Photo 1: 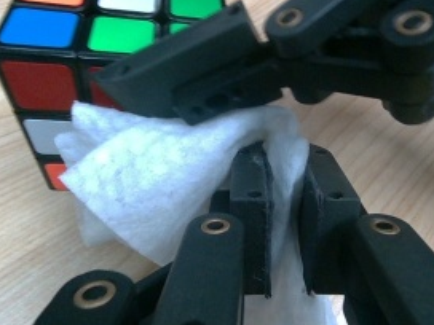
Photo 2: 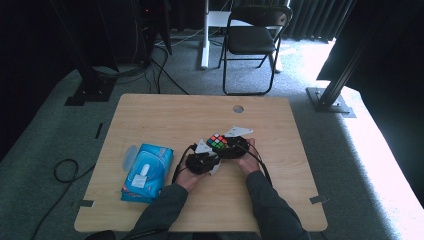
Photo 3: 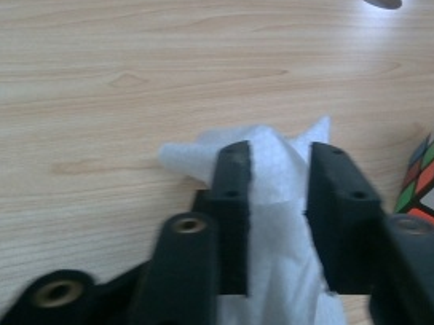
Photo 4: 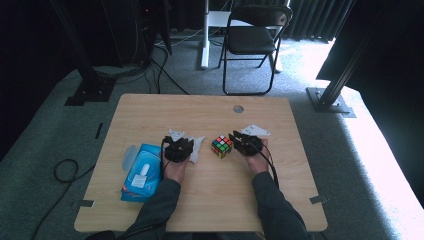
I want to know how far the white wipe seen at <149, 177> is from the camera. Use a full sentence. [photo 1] The depth at the white wipe seen at <149, 177> is 9.0 cm.
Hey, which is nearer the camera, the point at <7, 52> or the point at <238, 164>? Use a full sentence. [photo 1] From the camera's viewpoint, the closer of the point at <7, 52> and the point at <238, 164> is the point at <7, 52>.
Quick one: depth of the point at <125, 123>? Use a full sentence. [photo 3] The point at <125, 123> is at a depth of 18.7 cm.
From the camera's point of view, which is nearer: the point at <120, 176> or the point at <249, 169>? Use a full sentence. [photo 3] Looking at the point at <120, 176> and the point at <249, 169>, what sits nearer the lens is the point at <249, 169>.
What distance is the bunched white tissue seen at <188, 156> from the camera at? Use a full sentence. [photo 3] The z-distance from the camera to the bunched white tissue seen at <188, 156> is 15.9 cm.
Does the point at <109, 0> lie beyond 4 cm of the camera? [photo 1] yes
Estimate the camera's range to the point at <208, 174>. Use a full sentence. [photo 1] The z-distance from the camera to the point at <208, 174> is 9.5 cm.
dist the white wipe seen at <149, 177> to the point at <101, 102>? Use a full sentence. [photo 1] Taking depth into account, the white wipe seen at <149, 177> and the point at <101, 102> are 2.3 cm apart.
